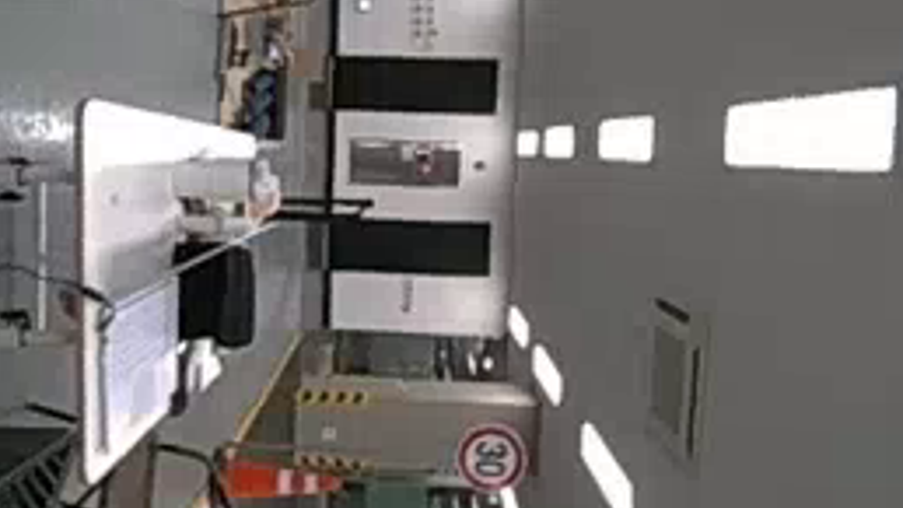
**After mirroring the image horizontally, which of the two has the larger x coordinate, the orange cone at (260, 481) or the round red-rimmed sign at (491, 446)?**
the orange cone

**If the image were rotated by 180 degrees, would the orange cone at (260, 481) lie to the left or right of the round red-rimmed sign at (491, 446)?**
right

